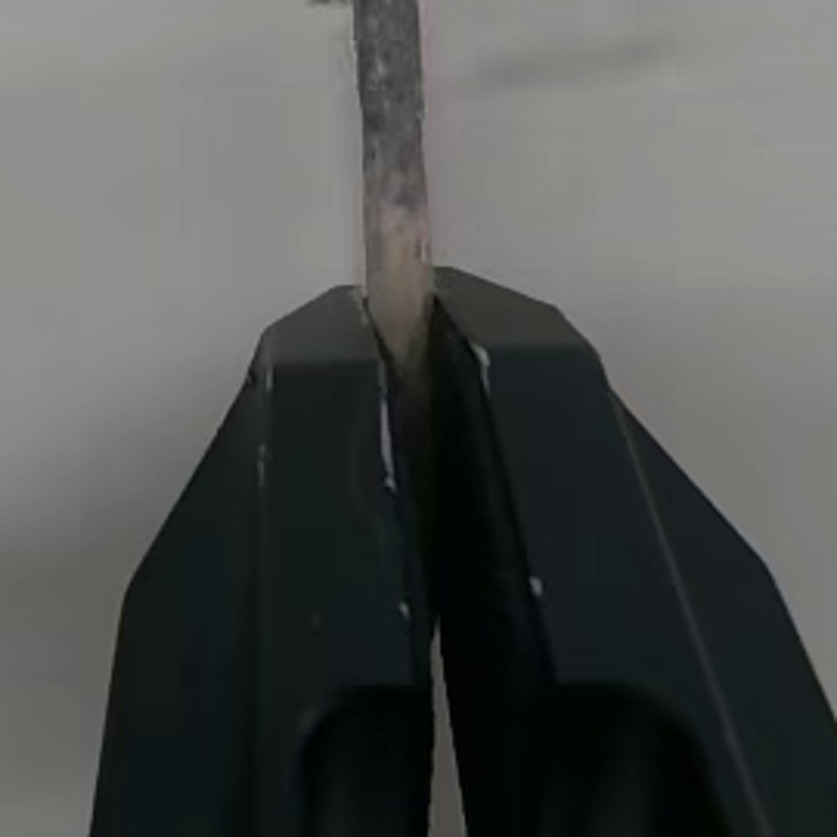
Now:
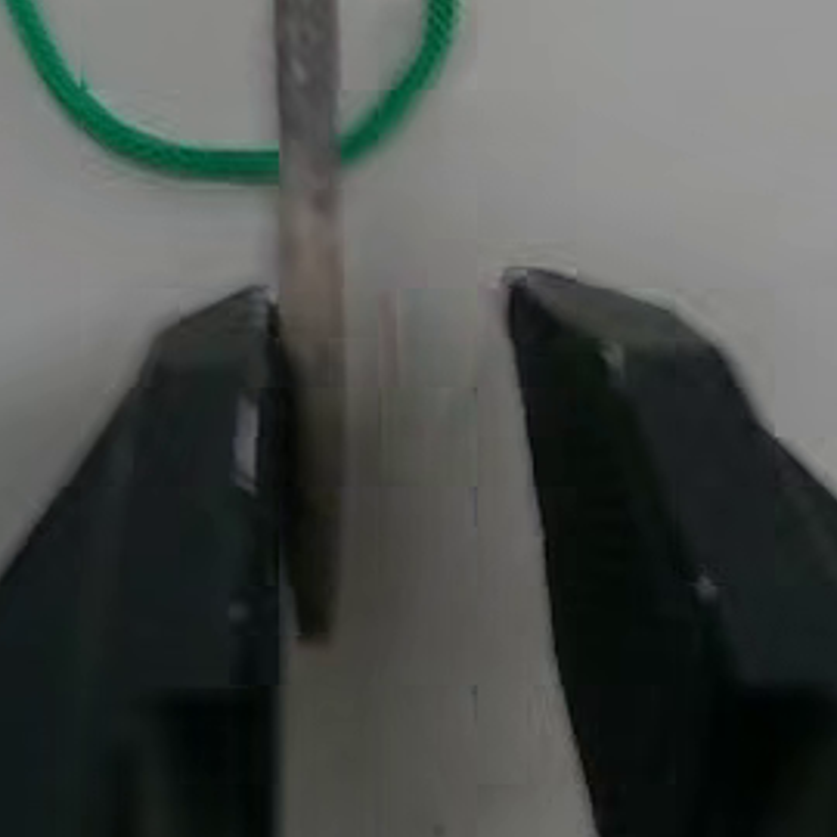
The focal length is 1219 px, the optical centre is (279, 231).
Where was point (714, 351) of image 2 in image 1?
on the gripper
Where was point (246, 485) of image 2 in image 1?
on the gripper
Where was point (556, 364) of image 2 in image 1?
on the gripper
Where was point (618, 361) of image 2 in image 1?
on the gripper
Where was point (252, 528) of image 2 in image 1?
on the gripper
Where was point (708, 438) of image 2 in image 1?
on the gripper
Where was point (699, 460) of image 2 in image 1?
on the gripper
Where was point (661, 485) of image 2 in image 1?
on the gripper
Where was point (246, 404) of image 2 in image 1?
on the gripper
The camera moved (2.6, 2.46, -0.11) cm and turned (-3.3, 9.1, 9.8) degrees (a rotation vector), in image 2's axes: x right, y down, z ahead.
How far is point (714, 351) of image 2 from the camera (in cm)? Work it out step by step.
Match in image 1: it moves with the camera, so can't triangulate
Depth by eye ≈ 7.5 cm
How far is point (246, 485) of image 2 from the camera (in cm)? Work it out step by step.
Match in image 1: it moves with the camera, so can't triangulate
Depth by eye ≈ 7.1 cm
